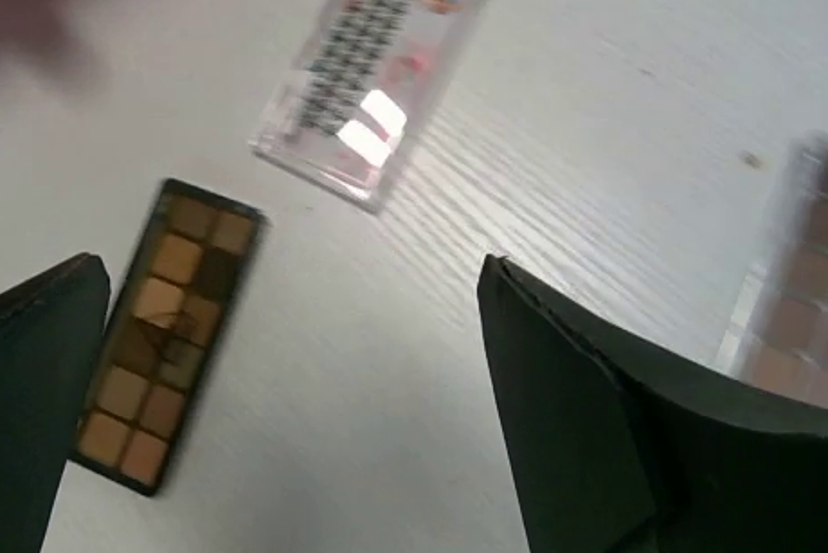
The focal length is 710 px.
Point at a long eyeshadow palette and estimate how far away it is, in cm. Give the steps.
Location: (198, 244)
Edges: (107, 475), (217, 196)
Size in the image = sqrt((217 - 107)^2 + (475 - 196)^2) = 300 px
Actual size ≈ 13.1 cm
Depth = focal length * actual size / size in the image = 710 * 13.1 / 300 = 31.0 cm
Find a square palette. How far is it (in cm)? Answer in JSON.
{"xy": [810, 343], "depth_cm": 27.5}
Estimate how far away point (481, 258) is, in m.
0.301
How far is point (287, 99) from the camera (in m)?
0.327
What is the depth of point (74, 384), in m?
0.135
